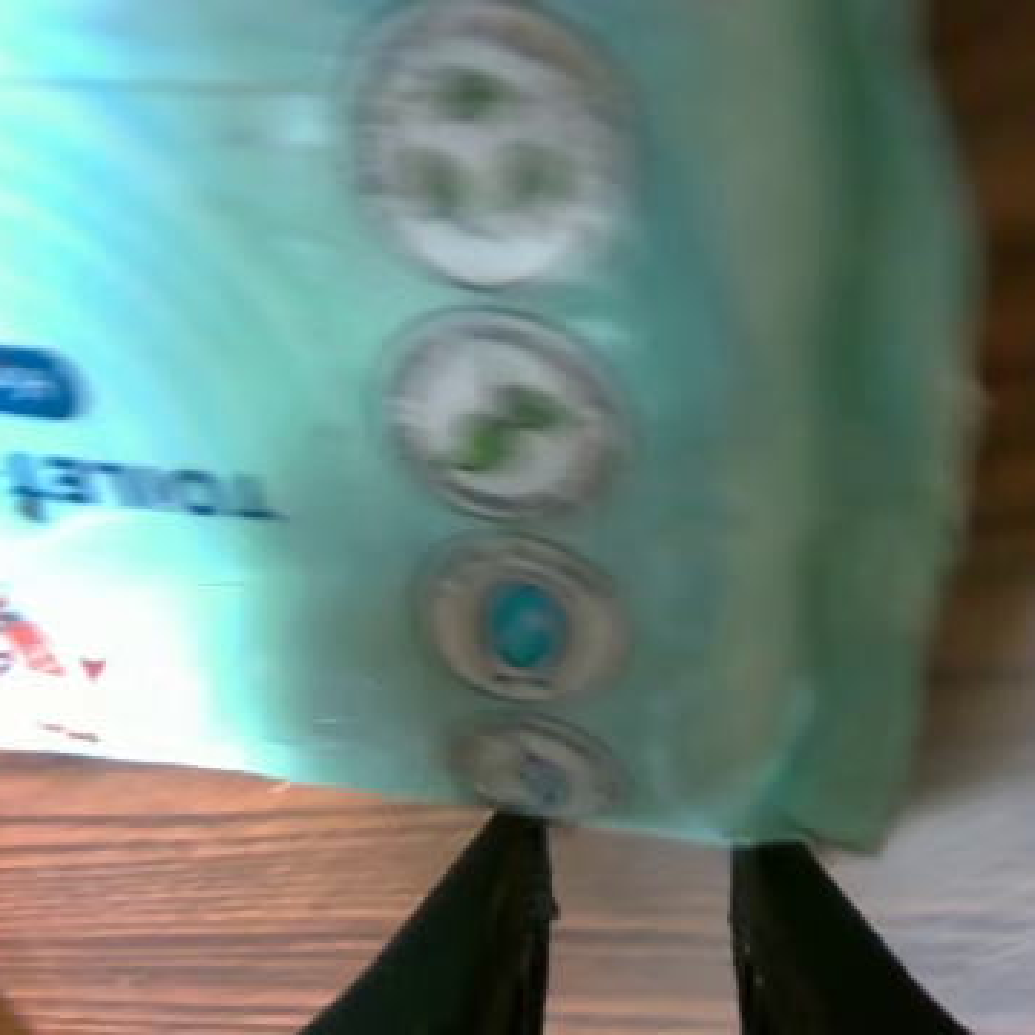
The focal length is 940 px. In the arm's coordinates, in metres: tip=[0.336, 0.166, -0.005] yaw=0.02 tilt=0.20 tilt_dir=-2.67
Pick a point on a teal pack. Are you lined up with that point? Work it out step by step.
Teal pack: pixel (355, 412)
Where the gripper would land: (655, 825)
Gap right in the image ≈ -0.022 m
Gap up in the image ≈ 0.048 m
Image right, in the arm's axes = (cos(yaw), sin(yaw)) = (cos(0.02), sin(0.02)) = (1.000, 0.020)
Image up, in the arm's axes = (-sin(yaw), cos(yaw)) = (-0.020, 1.000)
Move = gap right * image right + gap up * image up = -0.022 * (1.000, 0.020) + 0.048 * (-0.020, 1.000) = (-0.023, 0.048) m
New position = tip + move = (0.336, 0.166) + (-0.023, 0.048) = (0.313, 0.214) m
Distance to move = sqrt((-0.023)^2 + 0.048^2) = 0.053 m
Lined up (within 0.02 m)? 0.053 >= 0.02, so no
